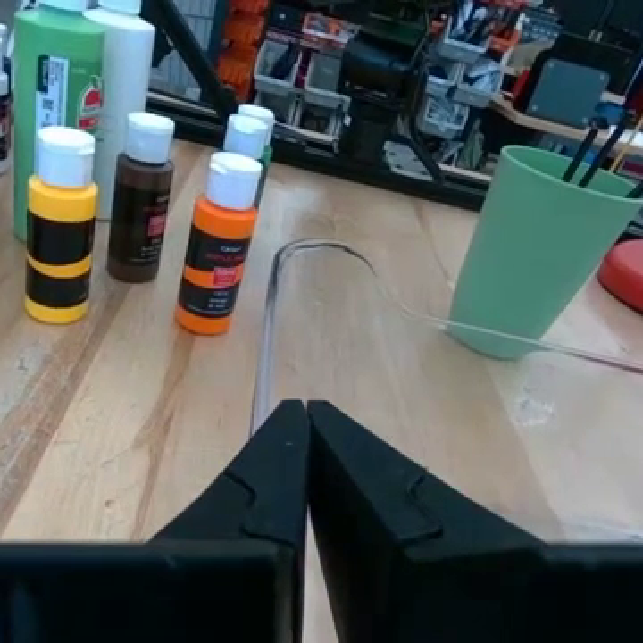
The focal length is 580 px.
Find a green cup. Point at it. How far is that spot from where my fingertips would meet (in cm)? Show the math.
Where the fingertips would meet: pixel (301, 424), depth ≈ 10.9 cm
Green cup: pixel (554, 222), depth ≈ 33.0 cm
Ahead = object depth - fingertip depth = 33.0 - 10.9 = 22.1 cm
Right of the fingertips ≈ 16.6 cm
Down from the fingertips ≈ -7.7 cm
Straight-line distance = √(ahead² + right² + down²) = √(22.1² + 16.6² + (-7.7)²) = 28.7 cm
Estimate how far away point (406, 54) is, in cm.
57.2
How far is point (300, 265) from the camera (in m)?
0.442
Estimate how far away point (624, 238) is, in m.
0.658
